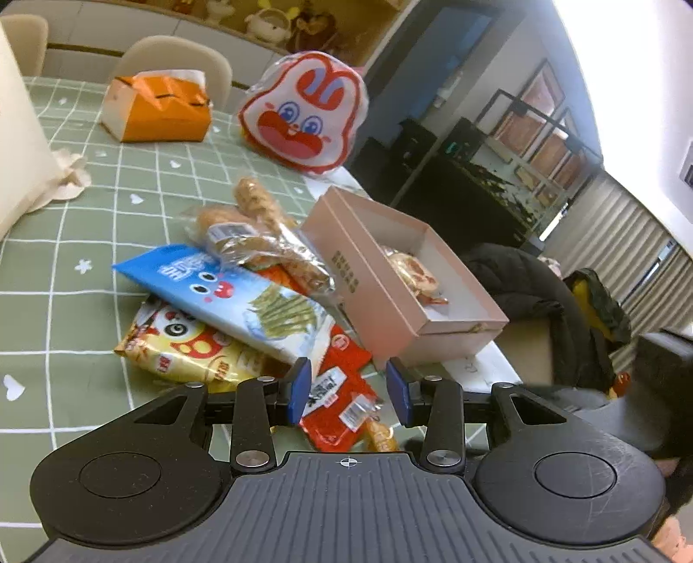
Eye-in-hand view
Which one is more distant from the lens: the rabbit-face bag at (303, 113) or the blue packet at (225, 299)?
rabbit-face bag

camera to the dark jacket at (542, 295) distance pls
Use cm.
68.0

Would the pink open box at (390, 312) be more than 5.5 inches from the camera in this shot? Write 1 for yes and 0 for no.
1

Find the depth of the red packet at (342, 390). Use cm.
22.5

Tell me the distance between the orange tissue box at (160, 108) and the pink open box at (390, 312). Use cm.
38.3

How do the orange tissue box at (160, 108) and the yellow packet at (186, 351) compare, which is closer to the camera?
yellow packet

